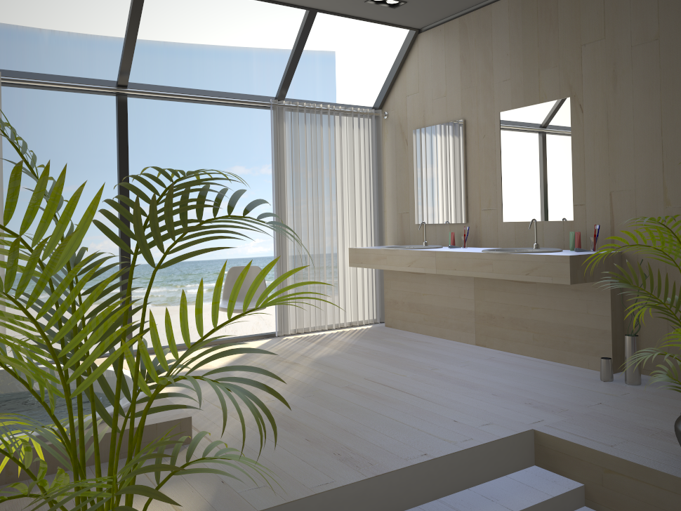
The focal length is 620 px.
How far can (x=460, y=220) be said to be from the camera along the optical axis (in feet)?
17.1

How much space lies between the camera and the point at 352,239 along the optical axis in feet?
19.4

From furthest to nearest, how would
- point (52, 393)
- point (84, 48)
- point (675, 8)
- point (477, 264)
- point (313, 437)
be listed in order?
point (84, 48)
point (477, 264)
point (675, 8)
point (313, 437)
point (52, 393)

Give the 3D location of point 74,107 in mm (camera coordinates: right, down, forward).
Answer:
(-6084, -3383, 14094)

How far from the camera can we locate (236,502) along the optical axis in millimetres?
2312

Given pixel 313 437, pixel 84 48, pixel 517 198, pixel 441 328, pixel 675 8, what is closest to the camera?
pixel 313 437

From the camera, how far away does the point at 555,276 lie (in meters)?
3.83

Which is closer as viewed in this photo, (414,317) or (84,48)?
(414,317)

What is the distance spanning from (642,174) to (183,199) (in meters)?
3.34

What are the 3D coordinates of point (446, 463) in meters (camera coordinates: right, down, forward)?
(0.45, 0.88, 2.70)

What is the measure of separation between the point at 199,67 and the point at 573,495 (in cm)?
1437

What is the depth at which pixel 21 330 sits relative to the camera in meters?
1.09

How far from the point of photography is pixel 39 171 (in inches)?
543

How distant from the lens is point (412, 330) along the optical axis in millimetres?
5669

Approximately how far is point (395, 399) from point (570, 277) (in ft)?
4.21

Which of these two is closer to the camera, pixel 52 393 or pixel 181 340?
pixel 52 393

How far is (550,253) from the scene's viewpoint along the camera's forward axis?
157 inches

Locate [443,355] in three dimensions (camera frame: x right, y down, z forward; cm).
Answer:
(77, 74, 467)

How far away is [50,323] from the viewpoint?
3.54 feet

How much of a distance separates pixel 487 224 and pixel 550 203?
63 centimetres

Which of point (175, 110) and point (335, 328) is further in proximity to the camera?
point (175, 110)

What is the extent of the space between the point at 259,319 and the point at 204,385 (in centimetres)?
1197

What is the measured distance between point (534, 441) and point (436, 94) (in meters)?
3.34
